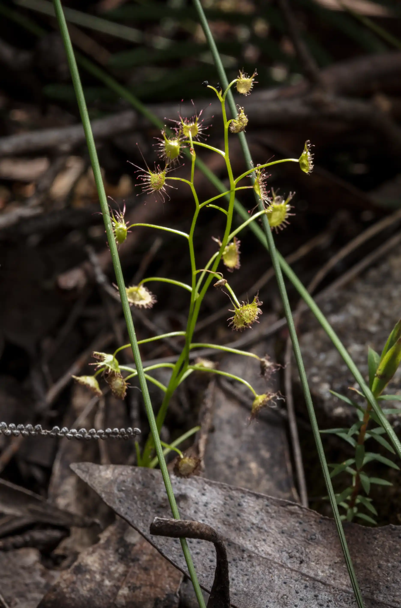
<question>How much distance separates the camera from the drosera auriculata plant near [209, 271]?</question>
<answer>8.0 in.</answer>
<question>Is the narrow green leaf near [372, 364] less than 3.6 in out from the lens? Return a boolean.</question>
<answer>False</answer>
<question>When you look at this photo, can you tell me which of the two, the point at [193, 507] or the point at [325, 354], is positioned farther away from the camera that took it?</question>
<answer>The point at [325, 354].</answer>
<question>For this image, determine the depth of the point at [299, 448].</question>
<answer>10.2 in.</answer>
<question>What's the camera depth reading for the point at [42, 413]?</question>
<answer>11.3 in.</answer>
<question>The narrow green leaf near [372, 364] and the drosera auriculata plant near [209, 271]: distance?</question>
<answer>2.2 in.</answer>
